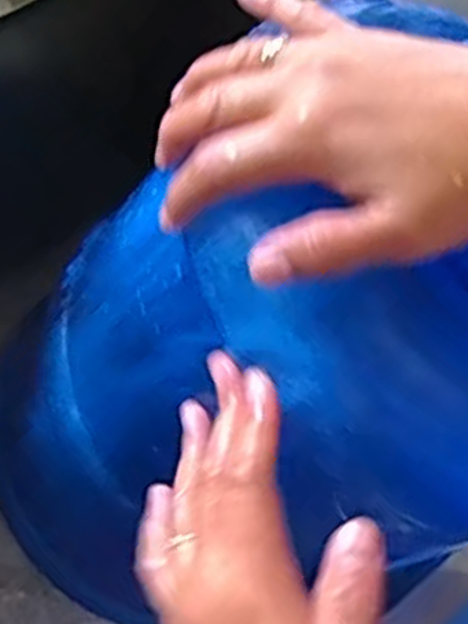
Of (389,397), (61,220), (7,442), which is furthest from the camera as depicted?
(61,220)

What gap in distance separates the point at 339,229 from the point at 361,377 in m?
0.06

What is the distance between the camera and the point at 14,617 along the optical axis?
0.74 meters

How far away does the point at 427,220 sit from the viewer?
29.3 cm

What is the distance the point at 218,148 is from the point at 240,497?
0.12 metres

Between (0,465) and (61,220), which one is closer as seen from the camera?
(0,465)

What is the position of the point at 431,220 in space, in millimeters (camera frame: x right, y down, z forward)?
(64, -30, 293)

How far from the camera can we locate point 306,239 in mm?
302

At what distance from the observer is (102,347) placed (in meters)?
0.43

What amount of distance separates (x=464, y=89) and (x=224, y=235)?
0.10 meters

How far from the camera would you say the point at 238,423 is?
0.33 m

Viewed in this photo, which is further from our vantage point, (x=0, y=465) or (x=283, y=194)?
(x=0, y=465)

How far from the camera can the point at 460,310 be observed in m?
0.34

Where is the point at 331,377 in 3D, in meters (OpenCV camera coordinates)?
(0.035, 0.023, 0.327)

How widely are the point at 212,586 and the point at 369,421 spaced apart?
0.266ft

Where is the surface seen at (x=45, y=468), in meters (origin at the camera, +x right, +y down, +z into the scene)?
(-0.108, 0.090, 0.515)

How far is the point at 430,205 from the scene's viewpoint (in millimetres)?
292

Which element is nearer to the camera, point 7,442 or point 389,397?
point 389,397

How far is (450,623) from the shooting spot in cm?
44.8

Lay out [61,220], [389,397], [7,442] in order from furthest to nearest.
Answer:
[61,220] → [7,442] → [389,397]

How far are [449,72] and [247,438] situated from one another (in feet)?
0.47

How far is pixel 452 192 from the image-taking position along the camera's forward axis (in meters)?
0.29

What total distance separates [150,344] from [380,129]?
153 mm
